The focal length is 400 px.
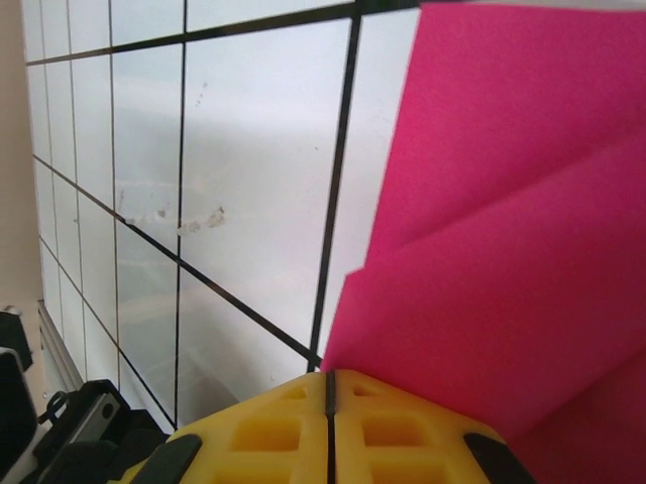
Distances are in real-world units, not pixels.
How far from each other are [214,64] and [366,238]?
9.8 centimetres

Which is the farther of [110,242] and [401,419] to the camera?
[110,242]

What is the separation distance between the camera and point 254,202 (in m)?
0.14

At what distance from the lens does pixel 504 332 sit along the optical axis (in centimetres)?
7.2

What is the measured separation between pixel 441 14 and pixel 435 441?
8.0cm

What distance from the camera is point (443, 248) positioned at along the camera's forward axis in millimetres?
78

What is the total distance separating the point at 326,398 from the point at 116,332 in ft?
0.88

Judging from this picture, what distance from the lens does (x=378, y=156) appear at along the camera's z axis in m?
0.10

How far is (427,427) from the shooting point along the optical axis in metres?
0.07

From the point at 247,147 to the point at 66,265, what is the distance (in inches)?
13.95

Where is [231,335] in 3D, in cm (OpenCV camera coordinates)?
(-3.8, 3.7, 16.5)

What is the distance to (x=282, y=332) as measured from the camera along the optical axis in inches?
5.44

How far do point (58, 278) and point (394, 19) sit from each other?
1.570 feet

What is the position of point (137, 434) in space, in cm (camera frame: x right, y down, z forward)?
(-6.9, 7.0, 14.8)

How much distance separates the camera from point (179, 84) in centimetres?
17.5

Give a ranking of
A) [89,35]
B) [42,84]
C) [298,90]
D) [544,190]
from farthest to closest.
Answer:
[42,84] > [89,35] > [298,90] > [544,190]

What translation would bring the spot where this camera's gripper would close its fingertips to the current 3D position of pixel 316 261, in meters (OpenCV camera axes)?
(-0.004, -0.030, 0.028)

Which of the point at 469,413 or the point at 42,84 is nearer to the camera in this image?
the point at 469,413

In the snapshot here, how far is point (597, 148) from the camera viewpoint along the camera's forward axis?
0.211 feet

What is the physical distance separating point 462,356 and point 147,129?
0.19 meters

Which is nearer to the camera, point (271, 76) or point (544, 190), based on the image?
point (544, 190)

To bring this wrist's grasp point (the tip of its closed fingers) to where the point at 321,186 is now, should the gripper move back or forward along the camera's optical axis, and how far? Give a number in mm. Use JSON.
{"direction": "forward", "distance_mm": 23}

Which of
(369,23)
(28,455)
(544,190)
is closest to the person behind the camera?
(544,190)

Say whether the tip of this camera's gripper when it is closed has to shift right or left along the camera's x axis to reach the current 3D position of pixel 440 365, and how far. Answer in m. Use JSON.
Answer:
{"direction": "right", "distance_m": 0.022}

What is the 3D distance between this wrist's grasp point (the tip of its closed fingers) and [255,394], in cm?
7.3

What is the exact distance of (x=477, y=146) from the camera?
0.08 meters

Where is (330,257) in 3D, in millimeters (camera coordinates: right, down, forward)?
(2, 3, 117)
